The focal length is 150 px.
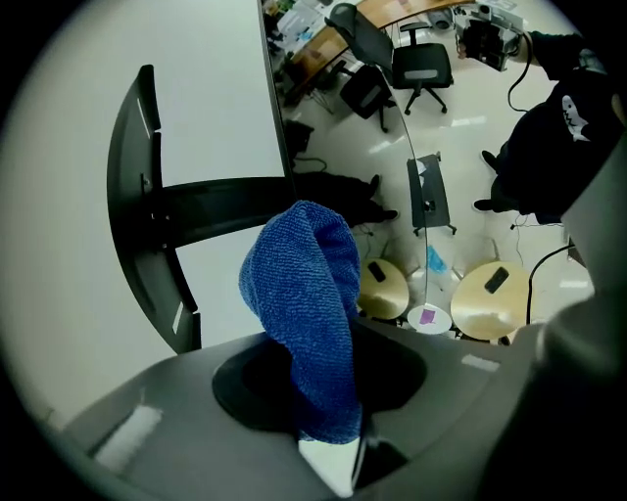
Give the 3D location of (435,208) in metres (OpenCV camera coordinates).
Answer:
(0.761, -0.243, 0.768)

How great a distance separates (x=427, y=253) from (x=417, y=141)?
1.161m

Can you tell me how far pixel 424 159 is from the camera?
743 mm

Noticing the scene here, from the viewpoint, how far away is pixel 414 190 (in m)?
0.840

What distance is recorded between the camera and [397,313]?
104.0 cm

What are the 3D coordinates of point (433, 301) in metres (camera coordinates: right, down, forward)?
(1.094, 0.507, 1.106)

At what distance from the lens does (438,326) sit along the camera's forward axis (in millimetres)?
1024

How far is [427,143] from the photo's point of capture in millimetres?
1052

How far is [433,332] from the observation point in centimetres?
105.3

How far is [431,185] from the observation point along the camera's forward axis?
2.487 ft

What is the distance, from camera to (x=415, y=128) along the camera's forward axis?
42.25 inches

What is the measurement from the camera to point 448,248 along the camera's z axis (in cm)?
120.3

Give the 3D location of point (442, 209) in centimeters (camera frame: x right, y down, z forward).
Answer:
(80.7, -23.7, 75.2)
